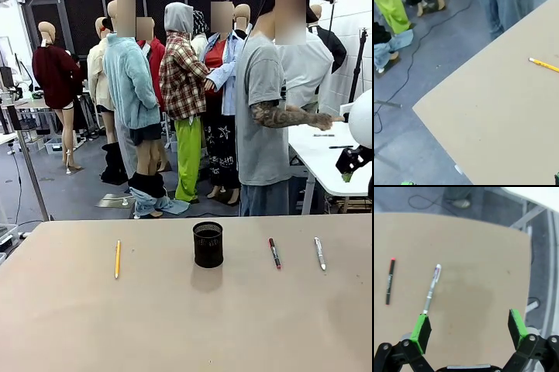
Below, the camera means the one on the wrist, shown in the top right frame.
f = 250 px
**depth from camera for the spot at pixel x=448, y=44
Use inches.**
I'd estimate 88.2 inches.

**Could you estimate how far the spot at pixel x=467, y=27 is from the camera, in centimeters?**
Estimated at 231.6 centimeters.

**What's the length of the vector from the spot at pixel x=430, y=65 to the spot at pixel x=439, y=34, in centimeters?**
They're about 39.1 centimeters apart.

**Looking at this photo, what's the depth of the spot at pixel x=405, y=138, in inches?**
It's roughly 70.2 inches from the lens.

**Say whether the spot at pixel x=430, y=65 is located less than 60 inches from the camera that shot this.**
no

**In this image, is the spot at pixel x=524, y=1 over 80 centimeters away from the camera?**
yes

